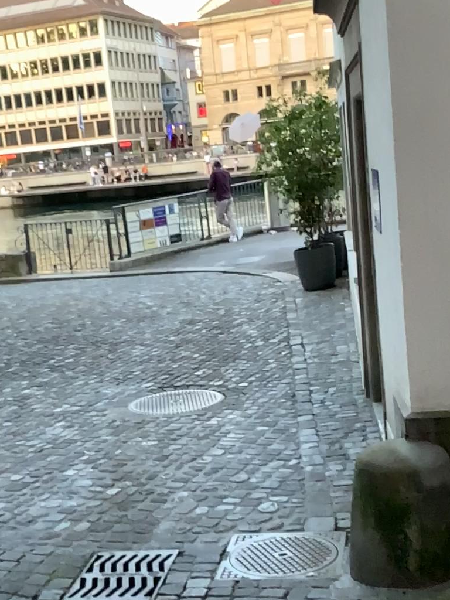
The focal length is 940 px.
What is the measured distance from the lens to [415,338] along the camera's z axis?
11.7ft

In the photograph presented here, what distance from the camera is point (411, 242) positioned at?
349cm

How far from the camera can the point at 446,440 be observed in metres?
3.61

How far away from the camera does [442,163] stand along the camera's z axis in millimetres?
3443

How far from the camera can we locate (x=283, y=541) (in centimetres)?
412
